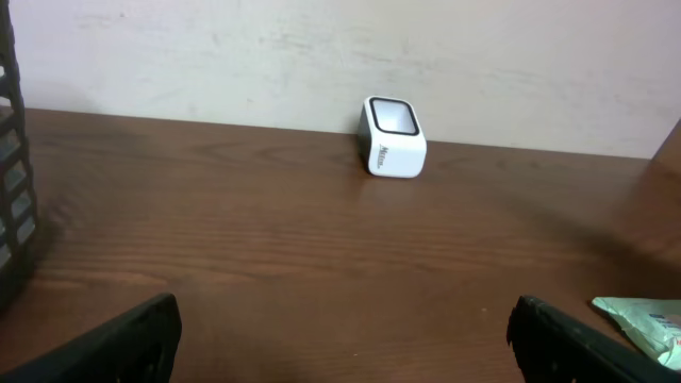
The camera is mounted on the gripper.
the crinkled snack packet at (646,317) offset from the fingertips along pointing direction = 173 mm
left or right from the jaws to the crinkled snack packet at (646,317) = right
